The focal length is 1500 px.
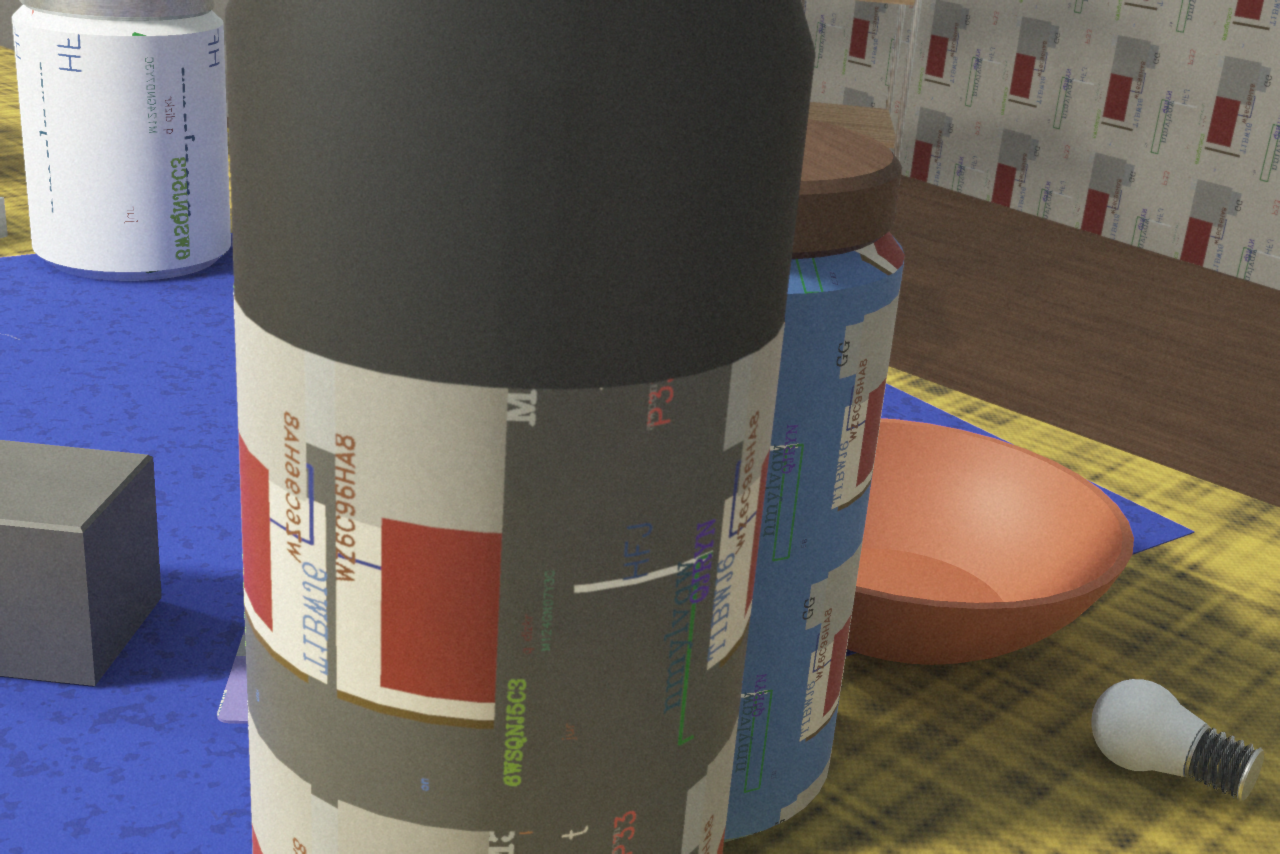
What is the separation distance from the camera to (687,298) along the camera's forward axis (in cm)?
17.9

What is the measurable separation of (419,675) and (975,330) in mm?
2678

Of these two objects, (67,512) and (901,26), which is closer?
(67,512)

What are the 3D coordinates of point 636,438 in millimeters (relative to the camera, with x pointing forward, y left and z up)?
(183, 0, -1)

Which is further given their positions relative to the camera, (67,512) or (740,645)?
(67,512)

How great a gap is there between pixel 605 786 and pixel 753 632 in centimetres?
10.8

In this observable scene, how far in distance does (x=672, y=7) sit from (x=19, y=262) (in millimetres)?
576

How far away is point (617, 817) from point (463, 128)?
0.097m

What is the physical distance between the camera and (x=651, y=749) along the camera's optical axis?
8.07 inches

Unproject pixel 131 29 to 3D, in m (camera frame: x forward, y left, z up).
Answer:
(0.614, 0.208, 0.162)

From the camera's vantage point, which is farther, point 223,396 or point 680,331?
point 223,396

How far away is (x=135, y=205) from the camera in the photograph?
640 millimetres

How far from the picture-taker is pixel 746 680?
0.312 metres

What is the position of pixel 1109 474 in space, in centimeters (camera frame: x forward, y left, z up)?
(54.3, -17.0, -1.7)

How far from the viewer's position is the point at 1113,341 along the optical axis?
2.782m

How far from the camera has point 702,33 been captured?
0.554 ft

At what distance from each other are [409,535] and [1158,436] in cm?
233.8

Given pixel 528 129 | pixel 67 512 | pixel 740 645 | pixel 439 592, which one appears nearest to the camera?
pixel 528 129

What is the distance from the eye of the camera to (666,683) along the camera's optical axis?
0.202 m

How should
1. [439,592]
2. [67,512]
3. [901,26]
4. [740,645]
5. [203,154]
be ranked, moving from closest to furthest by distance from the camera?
[439,592] < [740,645] < [67,512] < [203,154] < [901,26]

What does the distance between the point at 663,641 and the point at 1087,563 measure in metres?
0.258

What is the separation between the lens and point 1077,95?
346.3cm

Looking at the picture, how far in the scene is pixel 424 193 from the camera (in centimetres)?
16.7
